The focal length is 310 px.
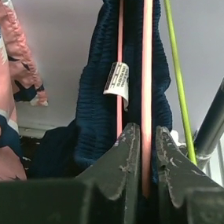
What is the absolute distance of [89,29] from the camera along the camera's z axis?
0.480m

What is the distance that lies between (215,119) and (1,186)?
24.4 cm

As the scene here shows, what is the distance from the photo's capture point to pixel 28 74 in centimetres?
55.3

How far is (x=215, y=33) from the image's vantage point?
45.3 centimetres

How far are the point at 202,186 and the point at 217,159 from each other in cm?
56.9

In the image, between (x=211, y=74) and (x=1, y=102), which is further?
(x=211, y=74)

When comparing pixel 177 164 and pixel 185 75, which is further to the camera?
pixel 185 75

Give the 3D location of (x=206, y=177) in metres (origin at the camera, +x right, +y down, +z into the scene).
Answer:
(0.026, 0.018, 0.084)

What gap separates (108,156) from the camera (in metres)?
0.103

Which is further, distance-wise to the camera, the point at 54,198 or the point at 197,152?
the point at 197,152

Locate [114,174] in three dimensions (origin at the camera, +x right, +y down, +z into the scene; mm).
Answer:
(1, 17, 88)

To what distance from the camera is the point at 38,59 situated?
54.4 cm

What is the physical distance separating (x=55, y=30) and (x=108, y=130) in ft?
1.157

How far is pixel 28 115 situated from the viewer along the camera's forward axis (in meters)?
0.646

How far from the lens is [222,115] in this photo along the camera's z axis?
0.251 meters

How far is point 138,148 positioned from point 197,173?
33mm

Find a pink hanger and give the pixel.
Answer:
[147, 18]

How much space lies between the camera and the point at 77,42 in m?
0.505

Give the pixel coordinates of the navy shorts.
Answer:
(99,89)
